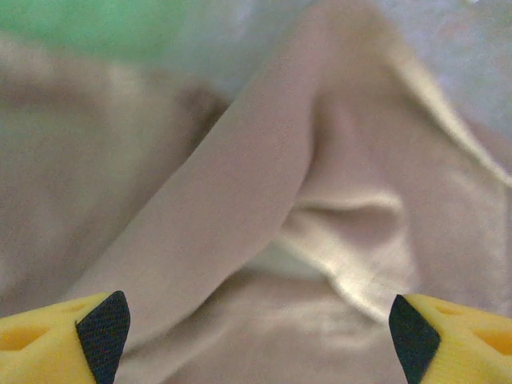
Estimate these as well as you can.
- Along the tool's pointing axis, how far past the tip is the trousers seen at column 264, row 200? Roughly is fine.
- 9 cm.
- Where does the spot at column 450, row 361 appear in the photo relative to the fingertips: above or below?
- Below.
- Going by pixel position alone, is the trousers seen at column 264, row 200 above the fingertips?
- Yes.
